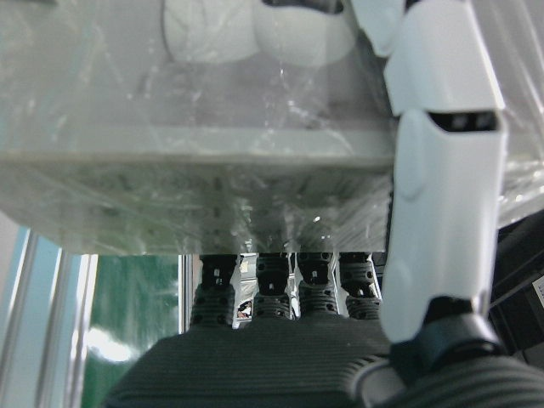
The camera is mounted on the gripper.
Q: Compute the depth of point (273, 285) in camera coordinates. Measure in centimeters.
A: Point (273, 285) sits about 21.3 cm away.
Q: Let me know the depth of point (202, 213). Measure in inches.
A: 6.3 in, roughly.
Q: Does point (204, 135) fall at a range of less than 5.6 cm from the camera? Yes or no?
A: No.
